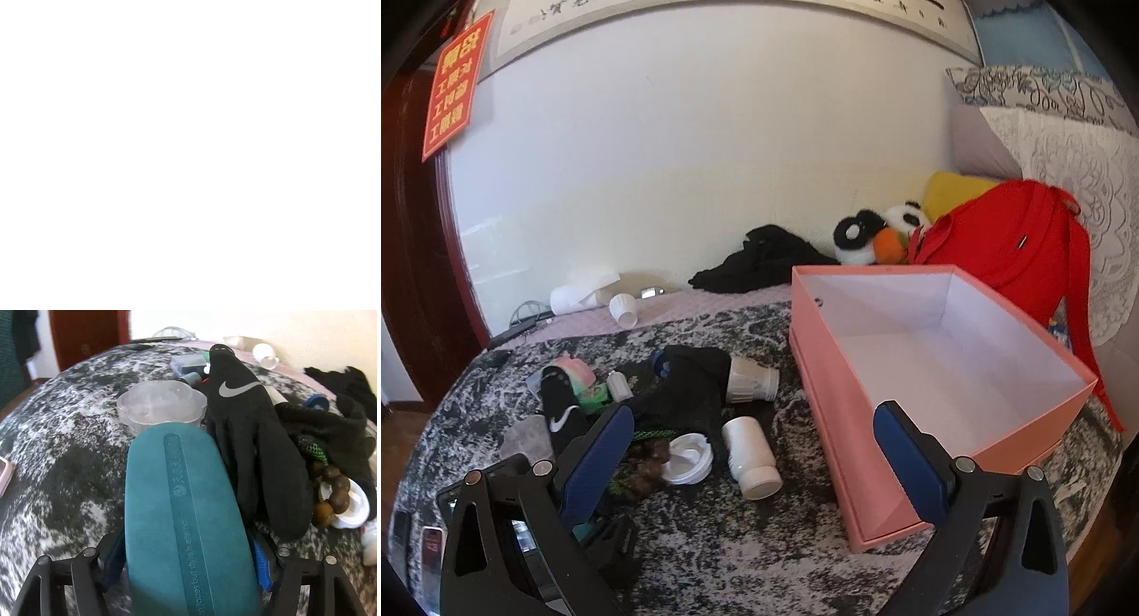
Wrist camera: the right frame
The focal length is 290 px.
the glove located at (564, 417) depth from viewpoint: 26 centimeters
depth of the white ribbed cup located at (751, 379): 34 centimeters
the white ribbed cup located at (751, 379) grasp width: 6 centimeters
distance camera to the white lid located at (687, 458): 26 centimeters
